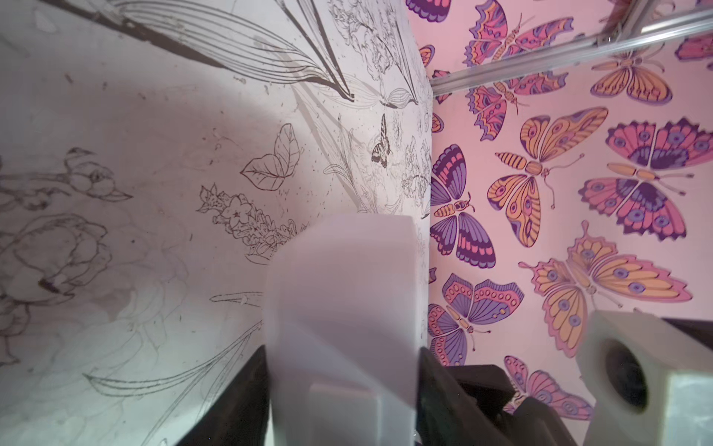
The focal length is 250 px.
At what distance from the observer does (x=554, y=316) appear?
0.556 m

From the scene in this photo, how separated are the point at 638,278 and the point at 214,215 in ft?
2.504

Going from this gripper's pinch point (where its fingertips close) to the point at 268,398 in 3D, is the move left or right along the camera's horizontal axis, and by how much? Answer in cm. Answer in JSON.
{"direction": "left", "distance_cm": 2.5}

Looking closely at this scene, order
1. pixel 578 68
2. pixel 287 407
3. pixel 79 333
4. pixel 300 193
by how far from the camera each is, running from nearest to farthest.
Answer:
pixel 287 407 < pixel 79 333 < pixel 300 193 < pixel 578 68

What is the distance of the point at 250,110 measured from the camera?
174 millimetres

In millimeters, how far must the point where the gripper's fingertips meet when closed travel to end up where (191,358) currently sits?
98

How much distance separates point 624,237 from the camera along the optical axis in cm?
51.8

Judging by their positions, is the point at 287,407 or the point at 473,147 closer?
the point at 287,407

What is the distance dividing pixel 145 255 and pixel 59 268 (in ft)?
0.093

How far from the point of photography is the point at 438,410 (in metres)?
0.077

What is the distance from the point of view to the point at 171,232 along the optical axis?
0.428 ft

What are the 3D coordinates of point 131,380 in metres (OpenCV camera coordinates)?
(-0.099, 0.070, 0.116)

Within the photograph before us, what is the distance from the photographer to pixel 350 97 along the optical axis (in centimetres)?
29.7

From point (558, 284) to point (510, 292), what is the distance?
9.6cm

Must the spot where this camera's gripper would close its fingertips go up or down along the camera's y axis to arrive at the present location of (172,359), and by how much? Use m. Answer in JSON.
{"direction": "down", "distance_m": 0.019}

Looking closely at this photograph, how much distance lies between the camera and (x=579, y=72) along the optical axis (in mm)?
597

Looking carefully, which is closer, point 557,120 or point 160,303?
point 160,303

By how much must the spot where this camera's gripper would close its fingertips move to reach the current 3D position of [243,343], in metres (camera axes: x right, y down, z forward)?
(-0.068, 0.028, 0.073)

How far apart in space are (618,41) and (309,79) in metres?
0.754

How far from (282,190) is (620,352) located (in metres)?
0.201

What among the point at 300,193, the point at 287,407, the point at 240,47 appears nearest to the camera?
the point at 287,407

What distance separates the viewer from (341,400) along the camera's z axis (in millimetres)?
77

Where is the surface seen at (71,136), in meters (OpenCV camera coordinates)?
(-0.109, -0.031, 0.099)

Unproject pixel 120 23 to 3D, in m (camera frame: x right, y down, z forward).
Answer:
(-0.101, -0.083, 0.113)

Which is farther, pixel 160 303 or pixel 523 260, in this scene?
pixel 523 260

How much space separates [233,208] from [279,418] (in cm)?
11.6

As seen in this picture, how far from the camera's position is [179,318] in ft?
0.439
